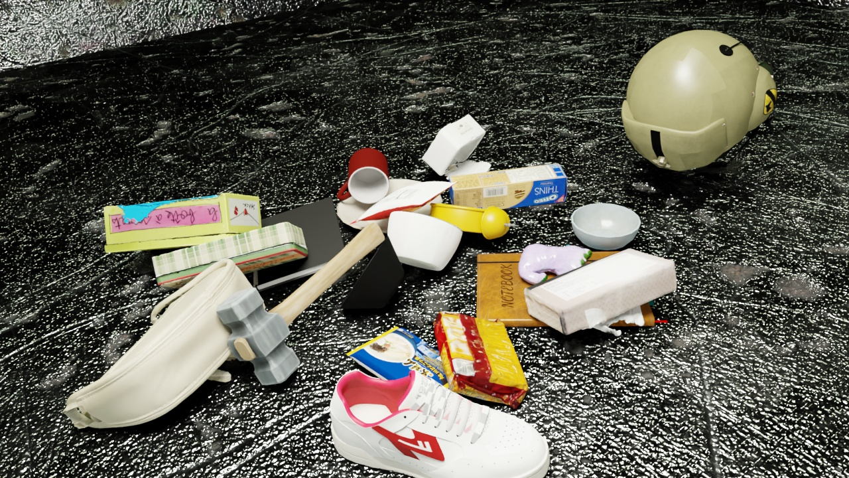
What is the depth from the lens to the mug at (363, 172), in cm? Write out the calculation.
Edge pixels: (364, 147), (363, 203)
True span parallel to the image plane ≈ 10.2 cm
Span in the image = sqrt((364 - 363)^2 + (203 - 147)^2) = 56 px
Focal length ≈ 610 px
Distance from the camera = focal length * true span / span in the image = 610 * 10.2 / 56 = 111.1 cm
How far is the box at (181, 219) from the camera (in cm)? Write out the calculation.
Edge pixels: (105, 232), (261, 214)
True span parallel to the image plane ≈ 25.6 cm
Span in the image = sqrt((261 - 105)^2 + (232 - 214)^2) = 157 px
Distance from the camera = focal length * true span / span in the image = 610 * 25.6 / 157 = 99.5 cm
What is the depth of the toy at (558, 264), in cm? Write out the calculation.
Edge pixels: (519, 276), (590, 250)
True span parallel to the image plane ≈ 10.9 cm
Span in the image = sqrt((590 - 519)^2 + (276 - 250)^2) = 76 px
Distance from the camera = focal length * true span / span in the image = 610 * 10.9 / 76 = 87.5 cm
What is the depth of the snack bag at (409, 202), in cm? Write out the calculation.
Edge pixels: (352, 223), (447, 181)
True span parallel to the image plane ≈ 17.1 cm
Span in the image = sqrt((447 - 352)^2 + (223 - 181)^2) = 104 px
Distance from the camera = focal length * true span / span in the image = 610 * 17.1 / 104 = 100.3 cm
